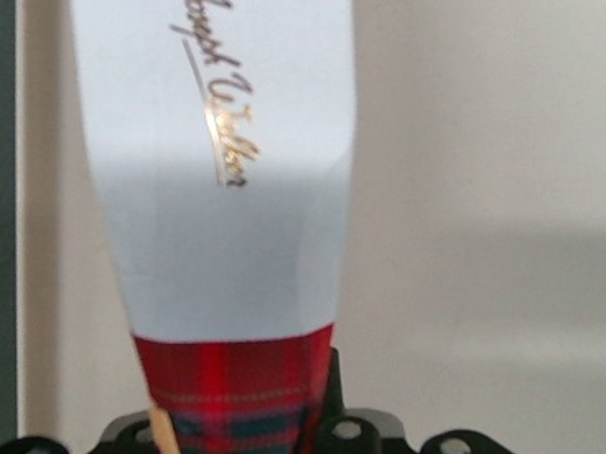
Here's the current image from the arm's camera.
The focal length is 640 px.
Operator: If you measured straight from the spot at pixel column 178, row 163 to the red cookie box at column 209, row 94 with a ruler, what would you get in centimetres? No need to be exact.
Robot: 1 centimeter.
Operator: Give me the depth of the red cookie box at column 209, row 94. (Unit: centimetres) No need to be exact.
Robot: 8 centimeters.
Operator: please estimate depth for the spot at pixel column 267, row 402
(Unit: centimetres) No need to be exact.
Robot: 9 centimeters.
Operator: So how far is the spot at pixel column 13, row 30 from the spot at pixel column 137, row 112 in centimetres? No need to be exact.
Robot: 17 centimeters.
Operator: How far away does the spot at pixel column 178, row 163 sit from the point where this was shot in centimetres? No need to be exact.
Robot: 8 centimeters.
Operator: Give me the depth of the spot at pixel column 149, row 268. (Unit: centimetres) No need to be exact.
Robot: 9 centimeters.
Operator: Please determine how far apart the spot at pixel column 282, row 331 and the spot at pixel column 267, row 402 are. (Unit: centimetres) No need to be exact.
Robot: 1 centimeter.
Operator: Is it the case that the spot at pixel column 163, row 278 is closer to the camera than the spot at pixel column 13, row 30? True or false?
Robot: True.
